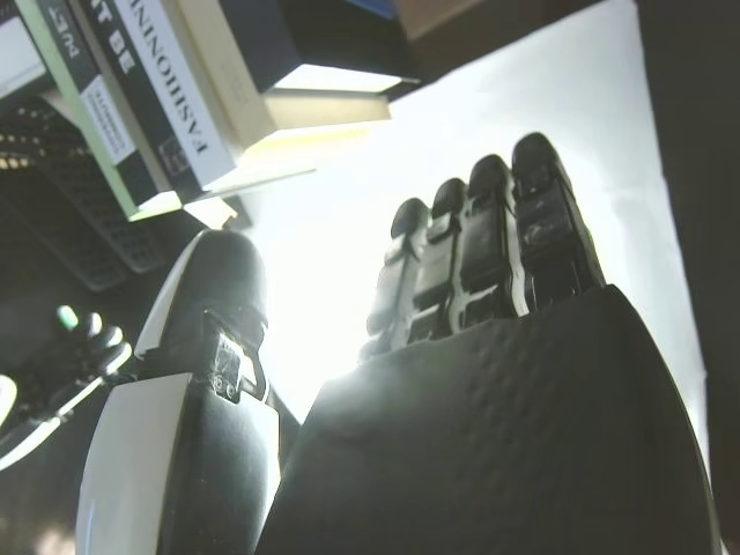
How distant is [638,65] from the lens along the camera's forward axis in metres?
0.346

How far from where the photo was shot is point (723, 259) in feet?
1.251

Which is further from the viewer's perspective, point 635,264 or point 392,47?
point 635,264

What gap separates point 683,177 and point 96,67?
484 mm

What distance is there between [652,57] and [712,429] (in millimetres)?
423

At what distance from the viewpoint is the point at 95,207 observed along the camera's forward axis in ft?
1.766

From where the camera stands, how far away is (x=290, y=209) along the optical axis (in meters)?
0.553

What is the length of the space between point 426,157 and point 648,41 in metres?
0.233

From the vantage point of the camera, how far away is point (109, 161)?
0.255 m

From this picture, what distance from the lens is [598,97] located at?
36.8cm

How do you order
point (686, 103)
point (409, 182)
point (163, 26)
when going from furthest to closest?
point (409, 182), point (686, 103), point (163, 26)

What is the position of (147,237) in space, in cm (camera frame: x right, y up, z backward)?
(-38.2, 8.8, -58.5)

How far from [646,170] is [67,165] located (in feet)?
2.325

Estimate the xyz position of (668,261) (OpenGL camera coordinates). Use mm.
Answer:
(291, 35, -404)

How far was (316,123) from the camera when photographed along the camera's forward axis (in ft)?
0.791

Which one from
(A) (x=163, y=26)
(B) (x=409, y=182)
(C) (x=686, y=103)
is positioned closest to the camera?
(A) (x=163, y=26)

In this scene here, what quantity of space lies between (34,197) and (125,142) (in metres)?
0.410

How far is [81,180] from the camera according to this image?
524 millimetres

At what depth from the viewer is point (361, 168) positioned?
0.488 meters

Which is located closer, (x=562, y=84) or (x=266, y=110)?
(x=266, y=110)

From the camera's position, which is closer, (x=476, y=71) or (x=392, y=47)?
(x=392, y=47)

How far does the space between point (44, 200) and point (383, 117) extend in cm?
50.8

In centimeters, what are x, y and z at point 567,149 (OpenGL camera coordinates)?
(17.8, 15.1, -39.6)
